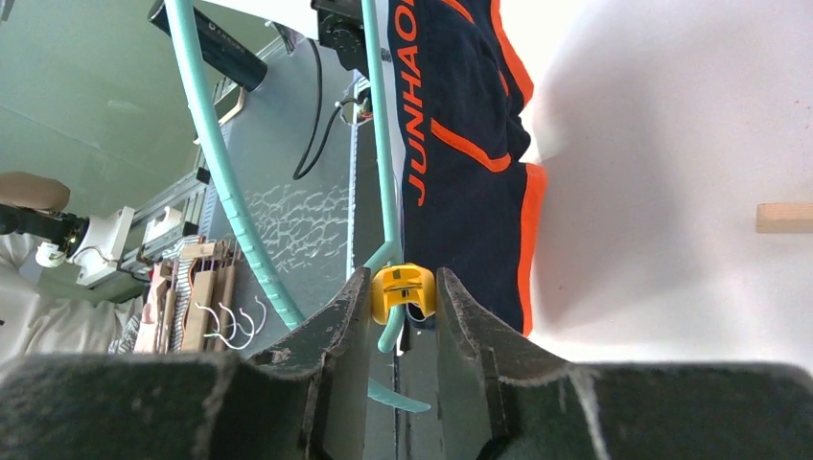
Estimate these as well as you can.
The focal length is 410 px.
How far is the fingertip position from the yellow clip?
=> 1.0 centimeters
